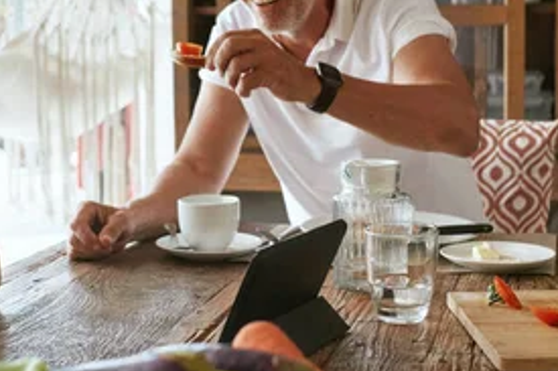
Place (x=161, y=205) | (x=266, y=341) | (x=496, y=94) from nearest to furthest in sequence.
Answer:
(x=266, y=341)
(x=161, y=205)
(x=496, y=94)

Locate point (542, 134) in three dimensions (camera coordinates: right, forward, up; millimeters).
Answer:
(596, 2566, 116)

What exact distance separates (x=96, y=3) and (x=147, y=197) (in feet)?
3.51

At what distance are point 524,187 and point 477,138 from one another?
0.42 m

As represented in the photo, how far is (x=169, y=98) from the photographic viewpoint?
362 cm

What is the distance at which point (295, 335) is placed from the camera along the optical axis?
49.2 inches

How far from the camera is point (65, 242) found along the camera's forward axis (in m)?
1.91

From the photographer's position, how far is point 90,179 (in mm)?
3208

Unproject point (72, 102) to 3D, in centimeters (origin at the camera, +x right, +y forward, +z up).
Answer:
(-55, 295, 22)

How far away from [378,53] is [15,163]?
3.77 ft

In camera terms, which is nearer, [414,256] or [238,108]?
[414,256]

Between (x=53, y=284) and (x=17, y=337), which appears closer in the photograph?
(x=17, y=337)

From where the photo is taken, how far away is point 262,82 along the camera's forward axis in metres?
1.93

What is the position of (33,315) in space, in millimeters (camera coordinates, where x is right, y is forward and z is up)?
(-321, 1463, -169)

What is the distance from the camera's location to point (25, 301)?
1546 millimetres

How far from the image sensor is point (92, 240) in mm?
1812

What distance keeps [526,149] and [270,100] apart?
59cm

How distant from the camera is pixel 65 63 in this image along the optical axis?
115 inches

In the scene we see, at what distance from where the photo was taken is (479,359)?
4.14 feet

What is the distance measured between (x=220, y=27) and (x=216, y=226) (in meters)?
0.89

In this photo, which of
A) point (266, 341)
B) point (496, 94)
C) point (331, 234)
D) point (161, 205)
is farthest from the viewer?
point (496, 94)

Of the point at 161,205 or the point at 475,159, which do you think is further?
the point at 475,159

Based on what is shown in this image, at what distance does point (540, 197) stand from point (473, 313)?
1.23 m
